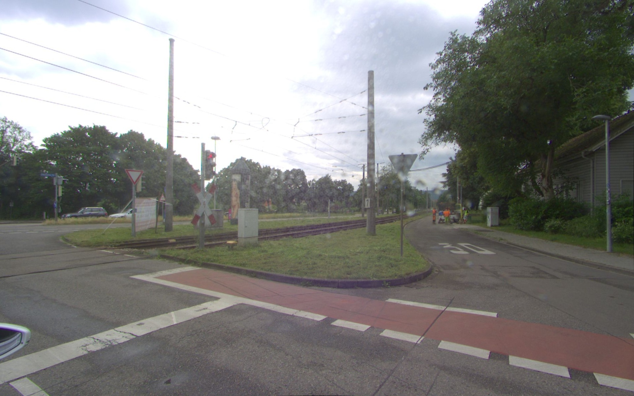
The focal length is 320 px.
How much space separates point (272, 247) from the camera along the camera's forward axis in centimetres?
1138

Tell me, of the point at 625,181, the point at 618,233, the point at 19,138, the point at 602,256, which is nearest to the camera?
the point at 602,256

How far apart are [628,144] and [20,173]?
222 feet

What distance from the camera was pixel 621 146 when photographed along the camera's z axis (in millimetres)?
17773

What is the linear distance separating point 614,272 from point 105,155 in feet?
188

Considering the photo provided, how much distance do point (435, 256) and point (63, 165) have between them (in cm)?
5125

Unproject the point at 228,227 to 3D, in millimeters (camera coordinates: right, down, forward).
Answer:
(-6289, 1613, 22808)

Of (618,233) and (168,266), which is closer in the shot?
(168,266)

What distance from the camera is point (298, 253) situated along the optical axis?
9.36m

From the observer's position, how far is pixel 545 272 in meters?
8.38

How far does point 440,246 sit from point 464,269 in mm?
5790

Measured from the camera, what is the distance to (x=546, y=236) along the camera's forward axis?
1668 centimetres

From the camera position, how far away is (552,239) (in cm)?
1516

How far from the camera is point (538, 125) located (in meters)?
18.7

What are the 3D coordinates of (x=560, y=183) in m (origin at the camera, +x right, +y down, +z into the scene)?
(17.07, -1.37, 22.76)

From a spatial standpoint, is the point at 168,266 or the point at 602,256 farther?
the point at 602,256

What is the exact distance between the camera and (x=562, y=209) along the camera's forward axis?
18.6 meters

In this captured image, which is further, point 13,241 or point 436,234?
point 436,234

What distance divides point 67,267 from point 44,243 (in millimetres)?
6850

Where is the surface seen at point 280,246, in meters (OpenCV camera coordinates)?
(-1.33, 1.49, 11.83)

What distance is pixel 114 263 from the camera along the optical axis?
346 inches

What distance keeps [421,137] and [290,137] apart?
1208cm

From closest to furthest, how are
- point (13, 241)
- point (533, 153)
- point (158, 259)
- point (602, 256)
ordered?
point (158, 259) < point (602, 256) < point (13, 241) < point (533, 153)
